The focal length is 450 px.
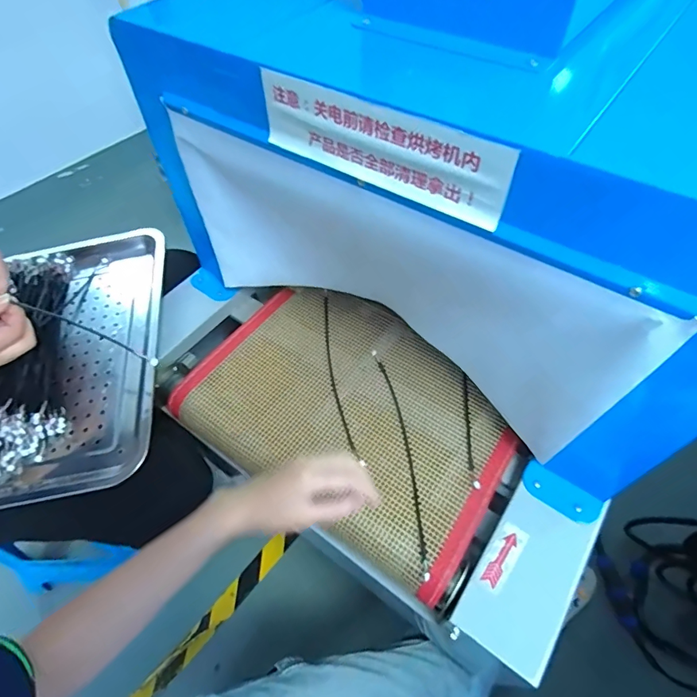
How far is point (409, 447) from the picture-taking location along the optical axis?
51.7 cm

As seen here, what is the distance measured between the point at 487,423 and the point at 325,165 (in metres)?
0.34

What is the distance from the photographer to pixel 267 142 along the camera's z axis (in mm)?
401

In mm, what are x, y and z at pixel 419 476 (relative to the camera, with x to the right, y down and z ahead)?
(79, 142, 494)

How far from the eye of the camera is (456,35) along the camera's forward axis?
36.3 cm

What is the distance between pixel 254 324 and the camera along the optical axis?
0.62 metres

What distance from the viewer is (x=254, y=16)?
0.50 m

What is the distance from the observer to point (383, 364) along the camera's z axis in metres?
0.58

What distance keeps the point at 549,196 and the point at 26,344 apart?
1.849ft

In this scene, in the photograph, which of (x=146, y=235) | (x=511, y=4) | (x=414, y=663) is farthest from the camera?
(x=146, y=235)

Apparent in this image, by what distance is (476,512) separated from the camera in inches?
18.26

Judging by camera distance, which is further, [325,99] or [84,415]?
[84,415]

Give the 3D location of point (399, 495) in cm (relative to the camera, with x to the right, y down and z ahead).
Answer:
(5.6, 16.1, 48.6)

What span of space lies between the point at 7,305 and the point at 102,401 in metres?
0.15

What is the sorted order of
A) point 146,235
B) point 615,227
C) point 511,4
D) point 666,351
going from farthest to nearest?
point 146,235 → point 511,4 → point 666,351 → point 615,227

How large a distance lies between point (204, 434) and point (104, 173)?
5.437 feet

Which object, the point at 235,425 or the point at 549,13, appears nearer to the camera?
the point at 549,13

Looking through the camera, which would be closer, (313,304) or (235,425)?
(235,425)

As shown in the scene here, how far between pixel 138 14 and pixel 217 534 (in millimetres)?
499

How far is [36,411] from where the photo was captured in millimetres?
532

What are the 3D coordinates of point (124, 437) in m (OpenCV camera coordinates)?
(-0.263, 0.104, 0.525)

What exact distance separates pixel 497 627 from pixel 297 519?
20.9 centimetres

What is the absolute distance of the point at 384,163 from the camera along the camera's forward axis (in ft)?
1.12
